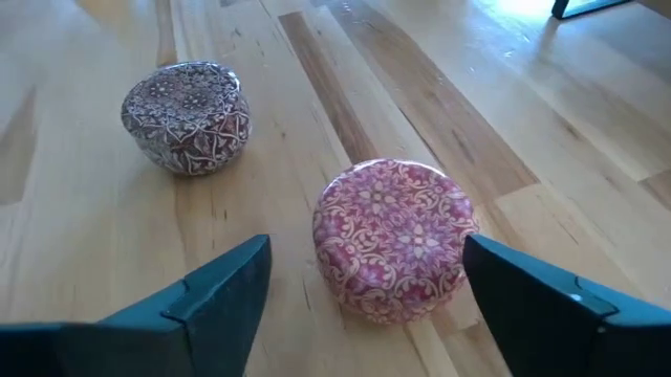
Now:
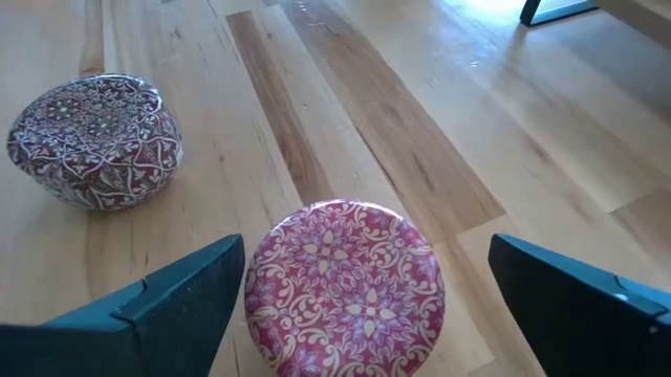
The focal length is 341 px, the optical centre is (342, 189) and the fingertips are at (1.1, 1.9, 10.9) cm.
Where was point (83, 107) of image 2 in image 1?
[177, 87]
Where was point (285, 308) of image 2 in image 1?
[348, 238]
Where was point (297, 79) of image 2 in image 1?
[345, 69]
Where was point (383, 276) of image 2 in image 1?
[426, 215]
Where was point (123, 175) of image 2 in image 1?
[210, 142]
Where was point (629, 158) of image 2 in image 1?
[659, 135]
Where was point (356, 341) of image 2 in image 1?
[409, 262]
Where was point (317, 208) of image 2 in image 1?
[367, 166]
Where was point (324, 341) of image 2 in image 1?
[382, 263]
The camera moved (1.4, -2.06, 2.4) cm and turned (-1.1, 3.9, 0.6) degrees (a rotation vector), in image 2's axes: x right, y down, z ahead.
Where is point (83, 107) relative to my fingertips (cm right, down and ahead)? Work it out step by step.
Same point in image 1: (177, 87)
Lens distortion: small
With the camera's turn undone = (177, 87) rotated by (1.1, -3.9, -0.6) degrees = (145, 78)
Shift in x = 145 − 83 = 62 px
Pixels from centre = 145 − 342 = -197 px
Depth = (focal length × move right − pixels from centre × move ahead) ÷ shift = (341 × 1.4 − (-197) × 2.4) ÷ 62 = (477.4 − (-472.8)) ÷ 62 = 950.2 ÷ 62 = 15.3 cm
Right of the camera ≈ -11.8 cm
Down from the camera ≈ -3.7 cm
From the fingertips = (right, down, depth) − fingertips = (-11.8, -3.7, 15.3) − (1.1, 1.9, 10.9) = (-12.9, -5.6, 4.4) cm
Between the fingers? no
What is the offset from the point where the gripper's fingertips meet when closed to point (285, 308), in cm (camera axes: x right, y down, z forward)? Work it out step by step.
Same point in image 1: (348, 238)
Lens distortion: small
With the camera's turn undone = (348, 238) rotated by (1.1, -3.9, -0.6) degrees = (325, 231)
Shift in y = 231 − 308 = -77 px
Pixels from centre = 231 − 189 = 42 px
Depth = (focal length × move down − pixels from centre × move ahead) ÷ shift = (341 × (-2.06) − 42 × 2.4) ÷ (-77) = (-702.46 − 100.8) ÷ (-77) = -803.26 ÷ (-77) = 10.4 cm
Right of the camera = (x − centre x) × depth ÷ focal length = (285 − 342) × 10.4 ÷ 341 = -1.7 cm
Down from the camera = (y − centre y) × depth ÷ focal length = (308 − 189) × 10.4 ÷ 341 = 3.6 cm
From the fingertips = (right, down, depth) − fingertips = (-1.7, 3.6, 10.4) − (1.1, 1.9, 10.9) = (-2.8, 1.7, -0.5) cm
Between the fingers? maybe
